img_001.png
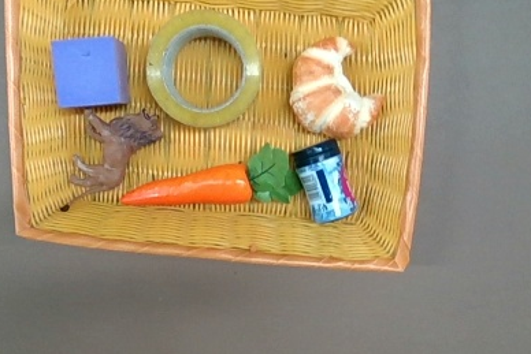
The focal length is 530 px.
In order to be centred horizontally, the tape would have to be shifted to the right.
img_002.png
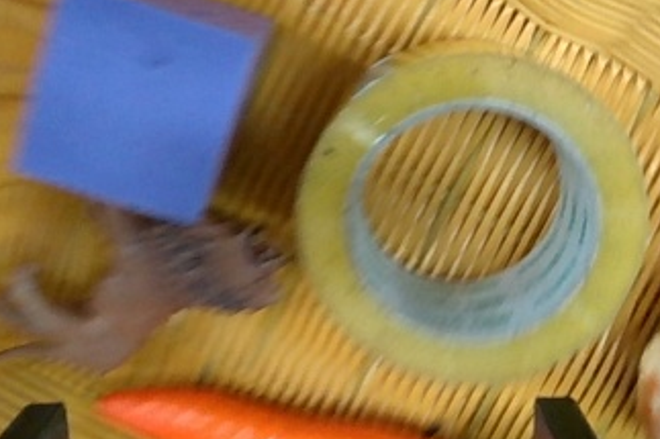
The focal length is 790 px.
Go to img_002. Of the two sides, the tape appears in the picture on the right.
